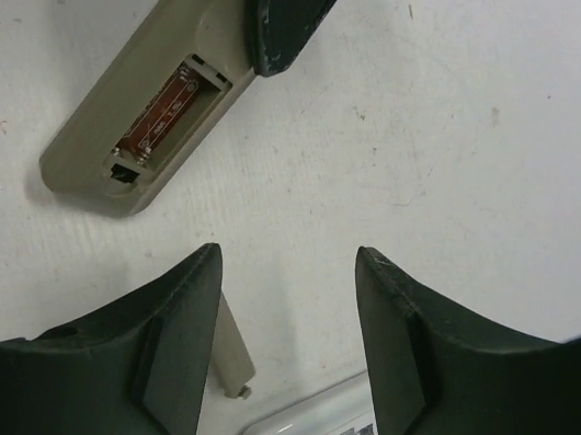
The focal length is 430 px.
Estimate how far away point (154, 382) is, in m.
0.079
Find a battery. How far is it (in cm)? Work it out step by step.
Location: (178, 94)
Endpoints: (131, 152), (195, 72)
Span in the image = √((195 - 131)² + (152 - 72)²) = 102 px
Real span ≈ 4.1 cm
Depth = focal length · real span / span in the image = 430 · 4.1 / 102 = 17.3 cm
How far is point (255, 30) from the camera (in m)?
0.153
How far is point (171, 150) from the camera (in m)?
0.173
